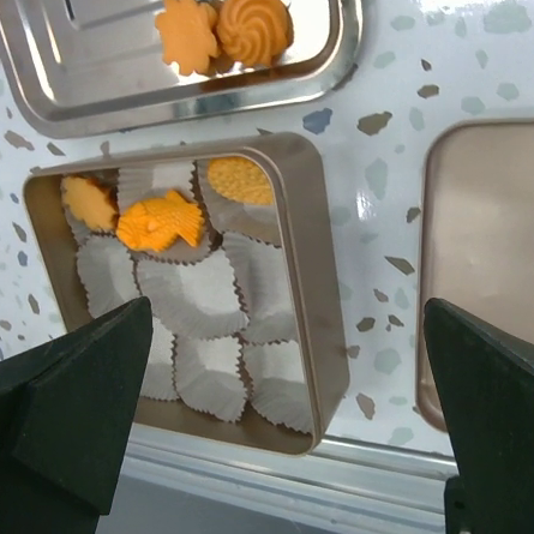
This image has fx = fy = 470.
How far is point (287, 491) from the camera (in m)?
0.376
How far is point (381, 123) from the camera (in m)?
0.250
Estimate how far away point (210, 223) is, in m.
0.284
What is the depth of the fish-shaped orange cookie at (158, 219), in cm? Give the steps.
Actual size ≈ 3.4 cm
Edge pixels: (156, 198), (163, 250)
Size in the image = sqrt((163 - 156)^2 + (250 - 198)^2) = 52 px
Depth = focal length * actual size / size in the image = 470 * 3.4 / 52 = 30.7 cm
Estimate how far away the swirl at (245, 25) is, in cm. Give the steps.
Actual size ≈ 3.8 cm
Edge pixels: (217, 25), (288, 25)
Size in the image = 288 - 217 = 71 px
Depth = focal length * actual size / size in the image = 470 * 3.8 / 71 = 25.2 cm
